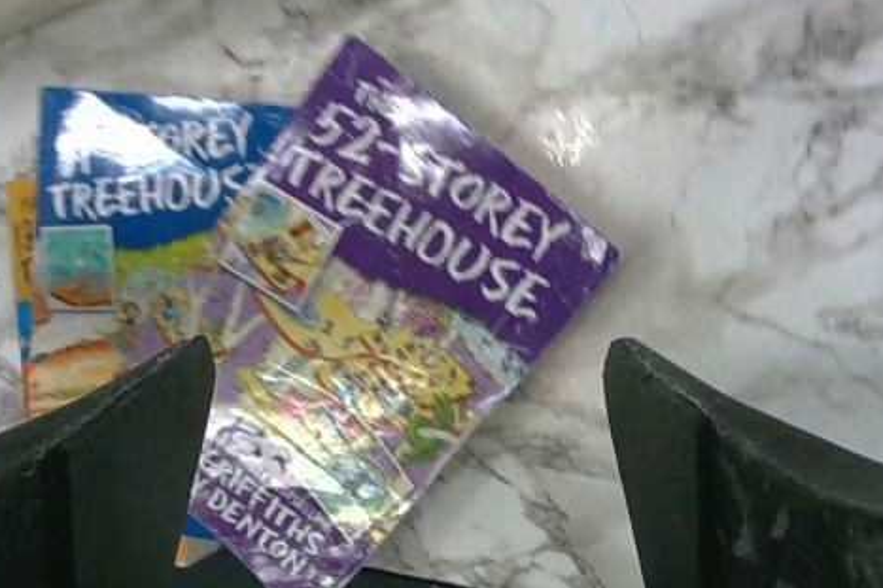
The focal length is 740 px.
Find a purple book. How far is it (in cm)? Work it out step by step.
Pixel: (388, 280)
Opposite edges: (212, 235), (462, 440)
Apparent size = sqrt((462 - 212)**2 + (440 - 235)**2) = 323 px
True size ~ 12.7 cm
Distance from the camera = focal length * true size / apparent size = 740 * 12.7 / 323 = 29.1 cm
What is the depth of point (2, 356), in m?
0.469
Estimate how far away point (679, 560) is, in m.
0.105
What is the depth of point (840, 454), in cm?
8.8
